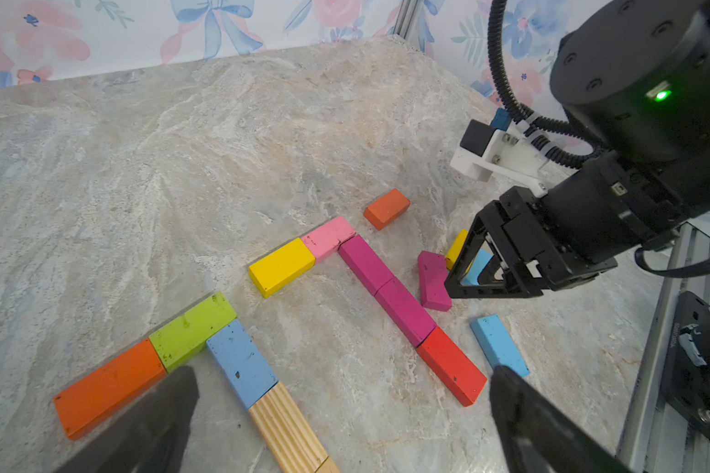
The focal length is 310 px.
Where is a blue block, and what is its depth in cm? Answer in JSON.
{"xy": [245, 366], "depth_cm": 24.3}
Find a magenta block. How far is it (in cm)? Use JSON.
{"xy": [431, 262], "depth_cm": 35.3}
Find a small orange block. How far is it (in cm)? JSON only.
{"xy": [392, 204], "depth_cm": 39.5}
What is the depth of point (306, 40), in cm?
65.3
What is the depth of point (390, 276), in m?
0.326
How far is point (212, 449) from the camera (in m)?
0.220
